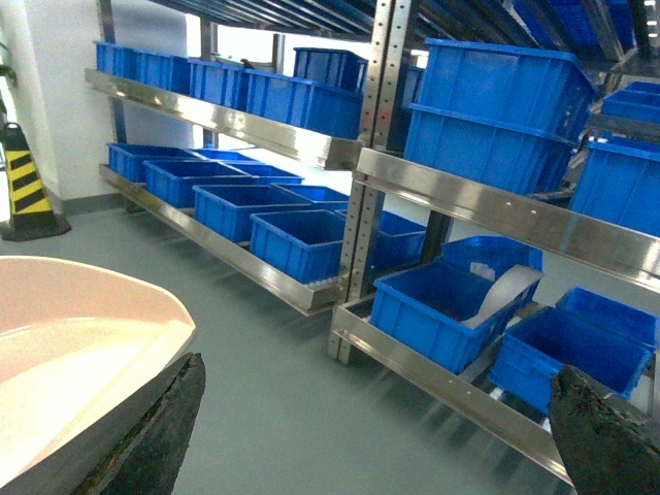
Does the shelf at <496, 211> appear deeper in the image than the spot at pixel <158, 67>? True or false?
false
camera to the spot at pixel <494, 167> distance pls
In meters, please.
Looks like 1.008 meters.
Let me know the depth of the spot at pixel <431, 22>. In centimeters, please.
143.4 centimeters from the camera.
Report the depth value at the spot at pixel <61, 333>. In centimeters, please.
Roughly 29.7 centimeters from the viewpoint.
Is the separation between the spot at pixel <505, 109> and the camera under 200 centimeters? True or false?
true
